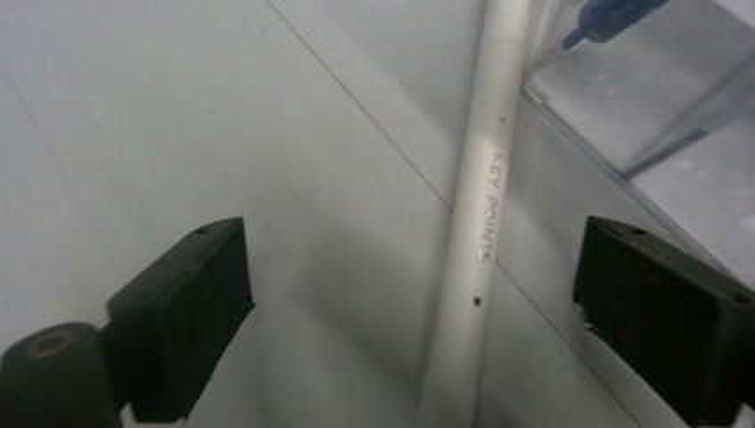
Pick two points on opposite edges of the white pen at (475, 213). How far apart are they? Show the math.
True span ≈ 1.3 cm
Edges: (454, 210), (500, 217)
Span in pixels = √((500 − 454)² + (217 − 210)²) = 47 px
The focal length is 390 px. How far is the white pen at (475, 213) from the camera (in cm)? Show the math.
Depth = focal length × true span ÷ span in pixels = 390 × 1.3 ÷ 47 = 10.8 cm
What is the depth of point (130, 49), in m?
0.136
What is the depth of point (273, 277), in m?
0.113
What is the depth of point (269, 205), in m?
0.118
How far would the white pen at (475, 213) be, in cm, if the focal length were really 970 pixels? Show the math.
Depth = focal length × true span ÷ span in pixels = 970 × 1.3 ÷ 47 = 26.8 cm
